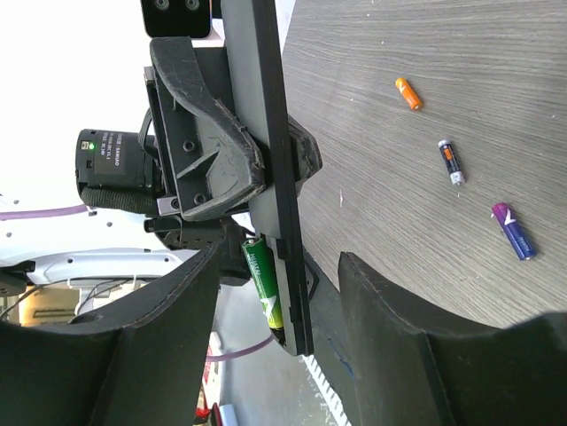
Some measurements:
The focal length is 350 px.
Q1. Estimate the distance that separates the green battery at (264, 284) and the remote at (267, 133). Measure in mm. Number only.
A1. 69

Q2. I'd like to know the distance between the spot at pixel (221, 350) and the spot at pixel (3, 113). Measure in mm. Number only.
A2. 620

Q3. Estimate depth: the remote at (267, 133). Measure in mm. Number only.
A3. 124

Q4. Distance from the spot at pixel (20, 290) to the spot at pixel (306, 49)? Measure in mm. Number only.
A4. 511

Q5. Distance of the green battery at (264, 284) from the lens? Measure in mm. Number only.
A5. 157

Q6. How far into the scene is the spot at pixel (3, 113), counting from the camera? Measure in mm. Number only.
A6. 580

